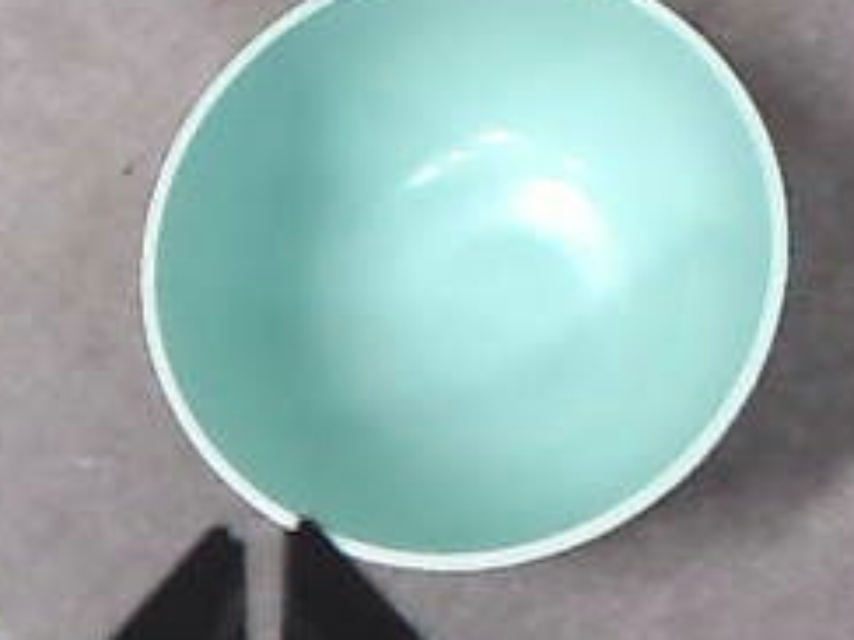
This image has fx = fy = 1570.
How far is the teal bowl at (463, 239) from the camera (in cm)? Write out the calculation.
True size ≈ 12.6 cm
Edge pixels: (180, 134), (755, 384)
Apparent size = √((755 − 180)² + (384 − 134)²) = 627 px
Depth = focal length × true size / apparent size = 1570 × 12.6 / 627 = 31.6 cm
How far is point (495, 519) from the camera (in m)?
0.311
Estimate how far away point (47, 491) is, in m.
0.360
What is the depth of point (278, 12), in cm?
38.7
